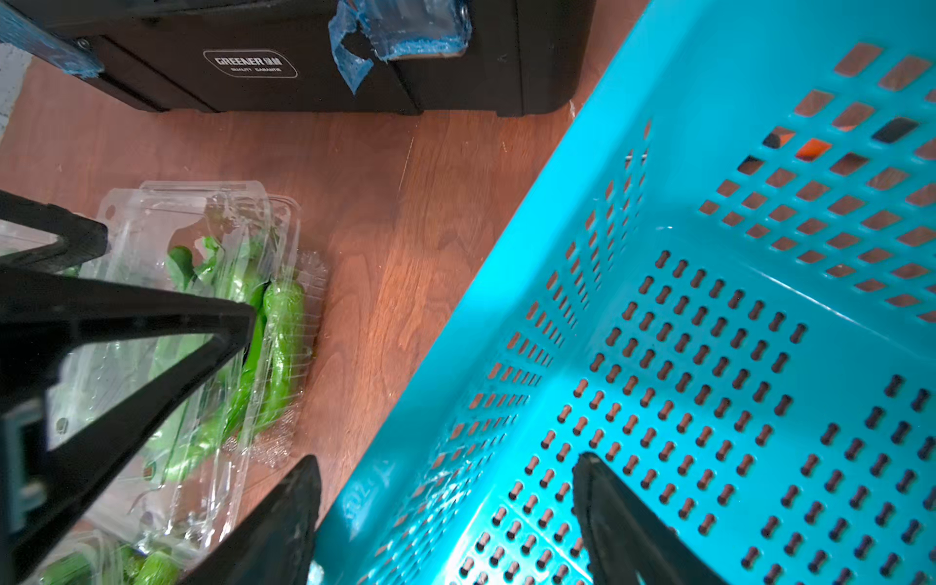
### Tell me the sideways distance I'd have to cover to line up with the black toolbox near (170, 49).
left by 17.6 cm

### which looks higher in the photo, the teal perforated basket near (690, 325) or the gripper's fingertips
the teal perforated basket near (690, 325)

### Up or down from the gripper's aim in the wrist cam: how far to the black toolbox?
up by 12.1 cm

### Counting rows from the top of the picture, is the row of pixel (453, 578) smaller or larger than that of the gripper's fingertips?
larger

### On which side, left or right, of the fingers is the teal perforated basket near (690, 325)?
right

